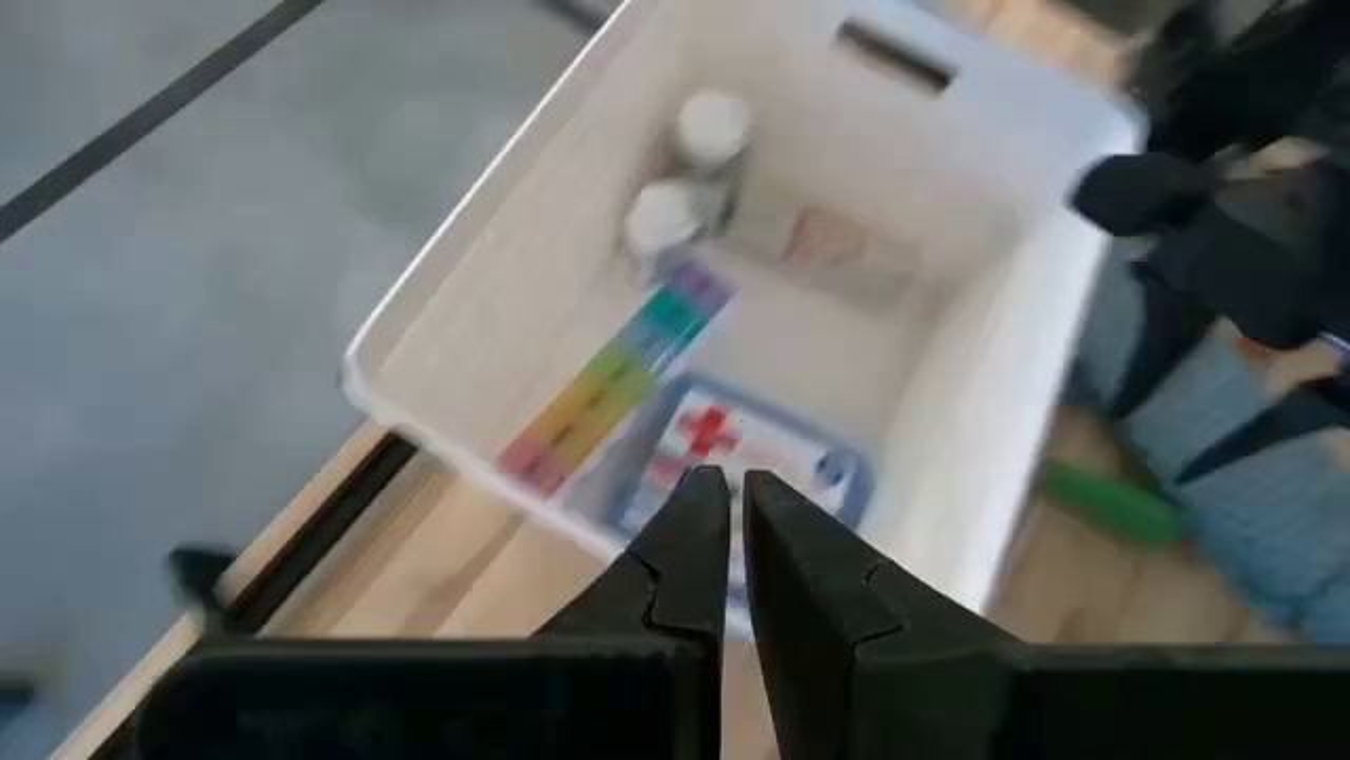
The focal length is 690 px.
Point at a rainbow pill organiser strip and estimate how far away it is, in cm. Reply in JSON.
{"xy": [616, 381], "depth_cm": 51.5}
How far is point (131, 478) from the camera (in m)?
1.241
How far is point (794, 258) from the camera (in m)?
0.549
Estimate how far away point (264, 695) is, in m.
0.035
